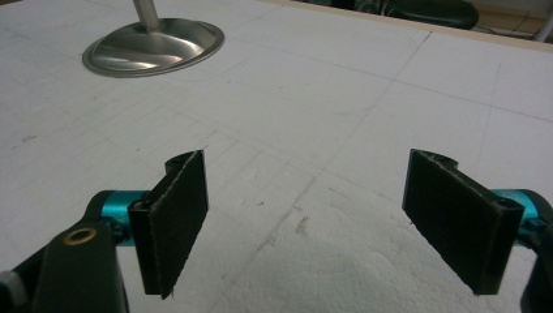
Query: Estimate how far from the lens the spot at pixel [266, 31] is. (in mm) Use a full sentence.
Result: In this image, the depth of the spot at pixel [266, 31] is roughly 328 mm.
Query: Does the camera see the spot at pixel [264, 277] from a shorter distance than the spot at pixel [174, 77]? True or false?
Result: true
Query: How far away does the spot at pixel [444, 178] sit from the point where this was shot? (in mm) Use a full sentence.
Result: Seen from the camera, the spot at pixel [444, 178] lies at a depth of 78 mm.
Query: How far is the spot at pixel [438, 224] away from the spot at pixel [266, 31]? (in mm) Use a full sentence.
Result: distance from the spot at pixel [438, 224] to the spot at pixel [266, 31] is roughly 302 mm
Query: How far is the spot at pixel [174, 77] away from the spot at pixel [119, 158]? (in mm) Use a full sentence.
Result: From the spot at pixel [174, 77] to the spot at pixel [119, 158] it is 105 mm.
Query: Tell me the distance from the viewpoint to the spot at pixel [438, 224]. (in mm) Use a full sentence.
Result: Along the camera's viewing axis, the spot at pixel [438, 224] is 80 mm out.
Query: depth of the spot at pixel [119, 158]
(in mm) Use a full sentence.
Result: The estimated depth of the spot at pixel [119, 158] from the camera is 180 mm.
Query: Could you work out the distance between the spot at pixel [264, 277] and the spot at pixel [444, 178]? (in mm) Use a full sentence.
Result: The straight-line distance between the spot at pixel [264, 277] and the spot at pixel [444, 178] is 82 mm.
